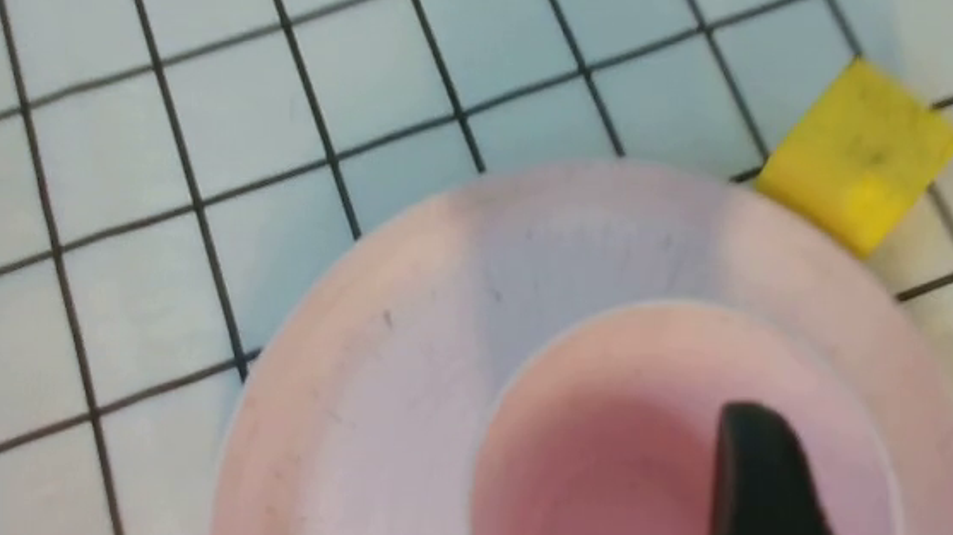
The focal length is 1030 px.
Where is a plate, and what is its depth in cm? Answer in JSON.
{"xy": [353, 364], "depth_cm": 27.4}
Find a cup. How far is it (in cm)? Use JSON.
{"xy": [609, 470], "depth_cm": 26.6}
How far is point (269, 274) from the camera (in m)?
0.289
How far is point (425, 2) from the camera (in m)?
0.321
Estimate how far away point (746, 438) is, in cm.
10.1
